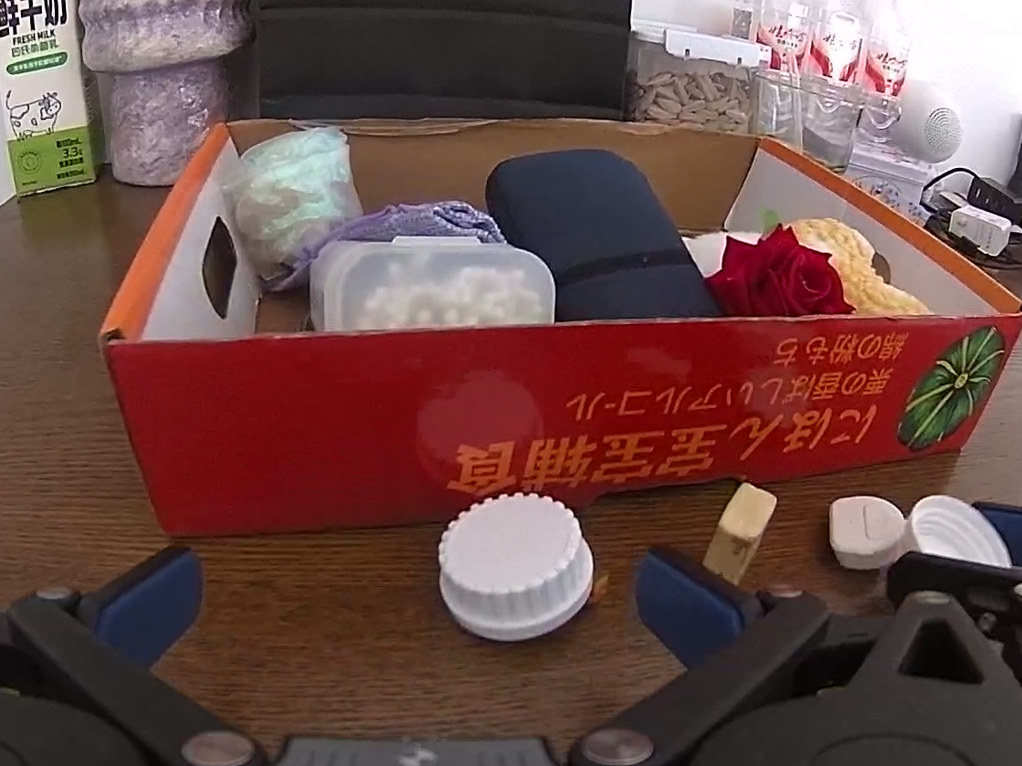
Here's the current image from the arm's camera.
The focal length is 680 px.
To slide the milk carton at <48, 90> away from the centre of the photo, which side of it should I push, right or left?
Right.
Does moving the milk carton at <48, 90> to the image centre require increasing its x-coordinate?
Yes.
